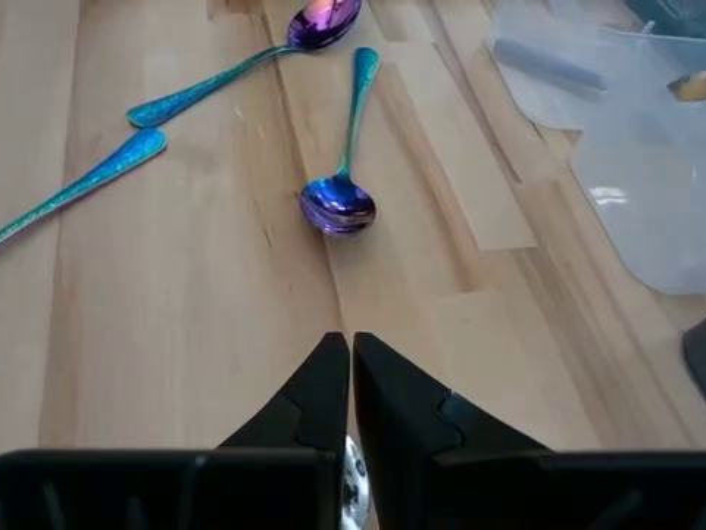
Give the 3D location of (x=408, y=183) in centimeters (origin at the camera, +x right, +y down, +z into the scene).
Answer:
(3.4, -5.1, 30.7)

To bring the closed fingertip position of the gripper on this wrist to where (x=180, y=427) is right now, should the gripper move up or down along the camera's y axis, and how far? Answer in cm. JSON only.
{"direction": "down", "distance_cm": 5.0}

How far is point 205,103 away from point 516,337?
237mm

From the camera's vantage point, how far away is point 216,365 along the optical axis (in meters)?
0.21

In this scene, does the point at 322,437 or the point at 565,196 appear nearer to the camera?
the point at 322,437

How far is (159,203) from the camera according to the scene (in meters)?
0.25

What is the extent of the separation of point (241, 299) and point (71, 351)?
0.08 m

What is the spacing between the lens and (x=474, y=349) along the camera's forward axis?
253 mm

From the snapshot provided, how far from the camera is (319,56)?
0.36 meters

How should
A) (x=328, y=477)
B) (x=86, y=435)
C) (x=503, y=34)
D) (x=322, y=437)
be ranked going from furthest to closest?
(x=503, y=34), (x=86, y=435), (x=322, y=437), (x=328, y=477)

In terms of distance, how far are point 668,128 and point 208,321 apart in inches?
15.50

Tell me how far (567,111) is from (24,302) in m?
0.39

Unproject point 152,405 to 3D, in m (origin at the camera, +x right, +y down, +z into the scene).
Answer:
(-0.086, 0.060, 0.198)

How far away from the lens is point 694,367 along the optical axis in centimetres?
27.6

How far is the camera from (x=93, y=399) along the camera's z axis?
0.634 feet

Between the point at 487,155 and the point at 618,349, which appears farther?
the point at 487,155

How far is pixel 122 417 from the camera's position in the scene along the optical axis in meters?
0.19

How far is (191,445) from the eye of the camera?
194mm

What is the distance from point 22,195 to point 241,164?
0.391ft

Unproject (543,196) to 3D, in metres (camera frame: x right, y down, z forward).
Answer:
(0.126, -0.045, 0.330)

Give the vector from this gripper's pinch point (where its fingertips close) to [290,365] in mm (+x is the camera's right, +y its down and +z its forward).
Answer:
(-30, 28, 114)

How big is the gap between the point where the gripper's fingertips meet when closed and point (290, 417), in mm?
45

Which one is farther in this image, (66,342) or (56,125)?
(56,125)

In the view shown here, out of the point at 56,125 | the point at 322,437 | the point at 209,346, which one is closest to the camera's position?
the point at 322,437

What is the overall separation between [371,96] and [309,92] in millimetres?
45

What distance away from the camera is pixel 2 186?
23.6cm

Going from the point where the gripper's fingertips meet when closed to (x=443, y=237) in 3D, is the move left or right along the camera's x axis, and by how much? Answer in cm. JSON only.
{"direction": "right", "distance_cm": 5.2}
